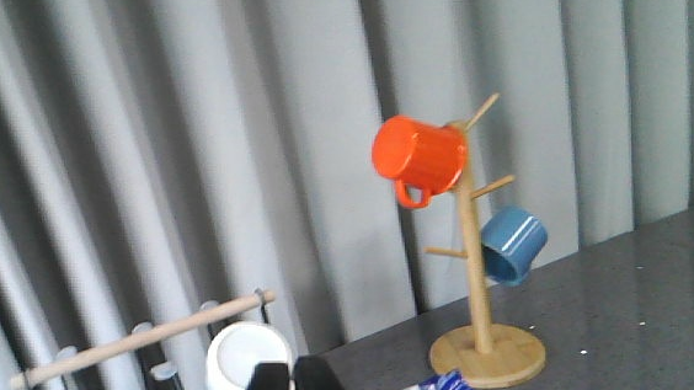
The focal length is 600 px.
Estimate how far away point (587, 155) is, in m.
0.843
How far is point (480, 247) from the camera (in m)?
0.679
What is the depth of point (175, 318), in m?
0.691
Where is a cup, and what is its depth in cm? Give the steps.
Location: (421, 155)
Endpoints: (393, 117), (446, 189)
Size in the image = √((446 − 393)² + (189 − 117)²) = 89 px
Physical size ≈ 8.9 cm
Depth = focal length × physical size / size in the image = 600 × 8.9 / 89 = 60.0 cm
